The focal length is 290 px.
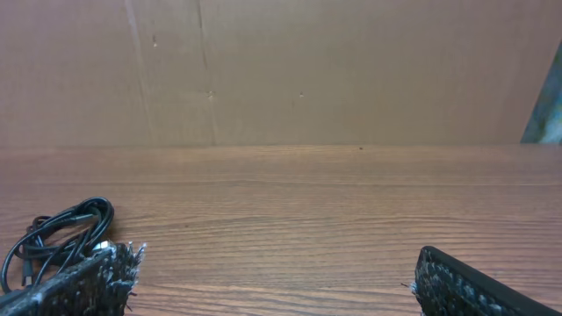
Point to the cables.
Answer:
[61,232]

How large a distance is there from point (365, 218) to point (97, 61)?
0.605 metres

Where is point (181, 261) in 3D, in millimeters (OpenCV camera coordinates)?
(-116, 125, 339)

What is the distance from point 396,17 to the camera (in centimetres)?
52.3

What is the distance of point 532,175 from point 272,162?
17.85 inches

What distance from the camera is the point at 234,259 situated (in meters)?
0.339

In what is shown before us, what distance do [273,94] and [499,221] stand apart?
0.435 meters

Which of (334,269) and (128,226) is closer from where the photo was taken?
(334,269)

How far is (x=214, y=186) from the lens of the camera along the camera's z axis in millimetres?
490

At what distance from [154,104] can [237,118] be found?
18.3 centimetres

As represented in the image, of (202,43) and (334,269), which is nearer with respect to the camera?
(334,269)

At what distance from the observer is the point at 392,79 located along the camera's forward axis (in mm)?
569

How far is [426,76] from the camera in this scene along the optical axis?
563 mm

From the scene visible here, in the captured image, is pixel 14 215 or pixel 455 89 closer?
pixel 14 215

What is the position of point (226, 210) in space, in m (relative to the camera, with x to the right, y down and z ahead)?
(-0.079, 0.081, 0.428)

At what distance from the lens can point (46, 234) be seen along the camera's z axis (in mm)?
374

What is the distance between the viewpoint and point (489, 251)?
334mm

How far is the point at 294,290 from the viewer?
0.297 meters
